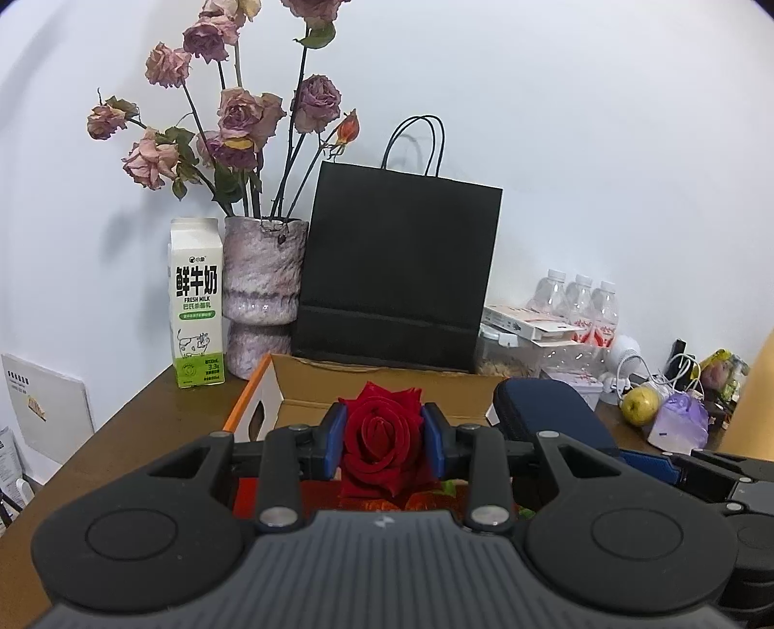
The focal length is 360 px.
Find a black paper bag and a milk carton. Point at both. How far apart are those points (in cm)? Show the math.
Black paper bag: at (399, 258), depth ~ 47.6 cm
Milk carton: at (194, 247), depth ~ 41.3 cm
Gap across the image ~ 26.4 cm
Depth gap = 47.6 - 41.3 = 6.3 cm
Straight-line distance = sqrt(gap across the image**2 + depth gap**2) = sqrt(26.4**2 + 6.3**2) = 27.1 cm
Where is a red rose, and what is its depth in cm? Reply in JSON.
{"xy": [382, 459], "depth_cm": 13.1}
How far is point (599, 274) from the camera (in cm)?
60.2
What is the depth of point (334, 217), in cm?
46.2
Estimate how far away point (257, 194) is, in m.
0.437
